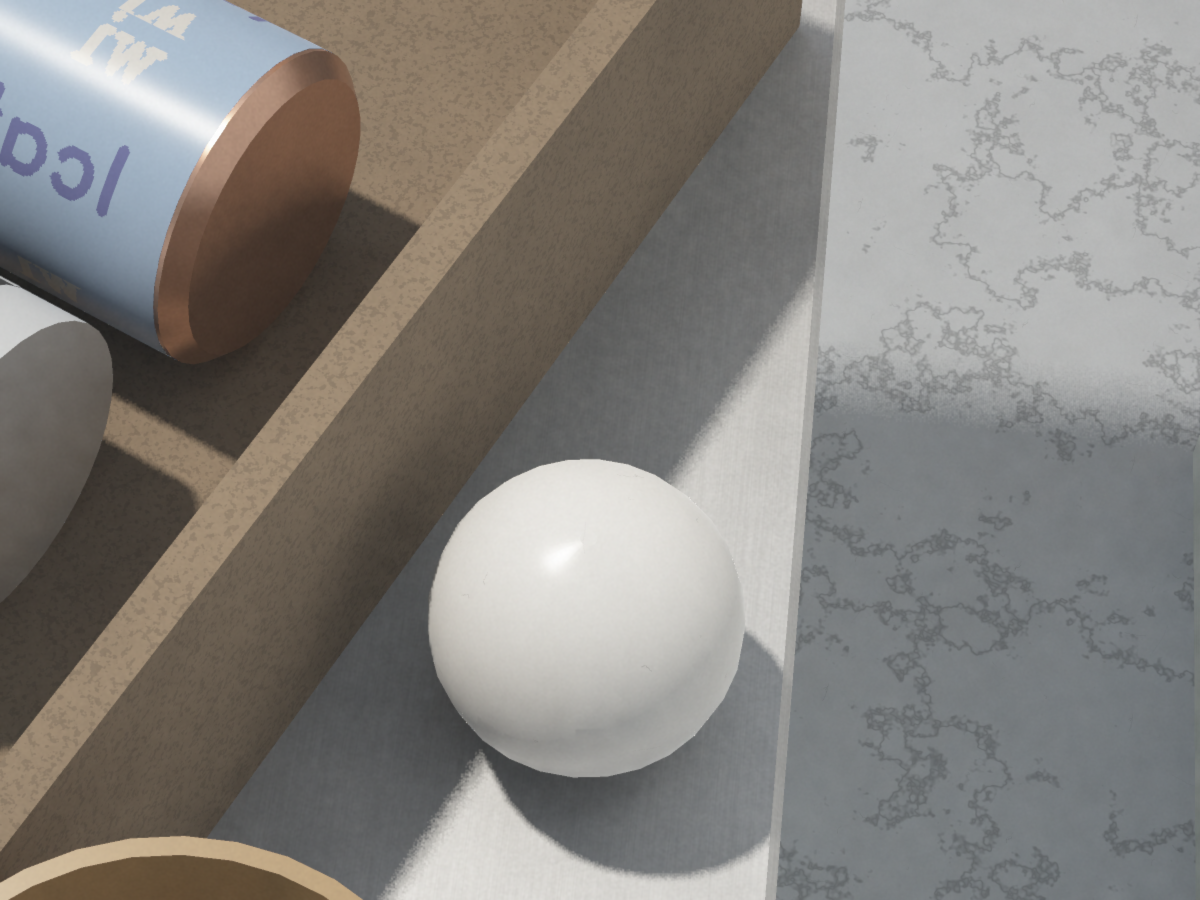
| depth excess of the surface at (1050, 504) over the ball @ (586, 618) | 1067 millimeters |
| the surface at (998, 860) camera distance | 1439 millimeters |
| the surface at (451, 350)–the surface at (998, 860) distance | 977 millimeters |
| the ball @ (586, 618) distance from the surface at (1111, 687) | 1048 millimeters |
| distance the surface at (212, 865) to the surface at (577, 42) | 176 millimeters |
